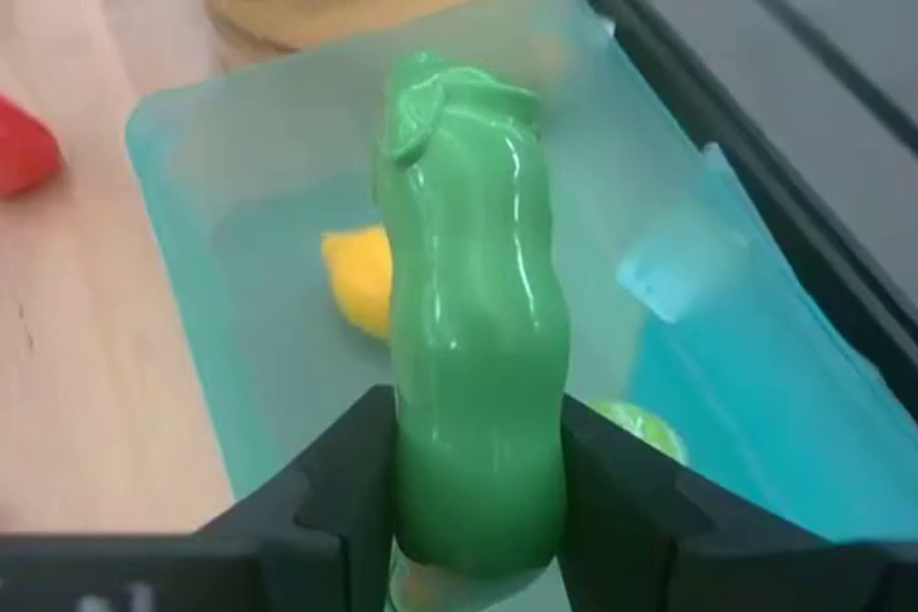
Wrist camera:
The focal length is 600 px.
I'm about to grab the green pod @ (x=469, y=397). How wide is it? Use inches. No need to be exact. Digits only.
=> 1
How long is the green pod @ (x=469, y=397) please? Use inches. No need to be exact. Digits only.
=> 3
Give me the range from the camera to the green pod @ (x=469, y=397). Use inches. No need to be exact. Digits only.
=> 3
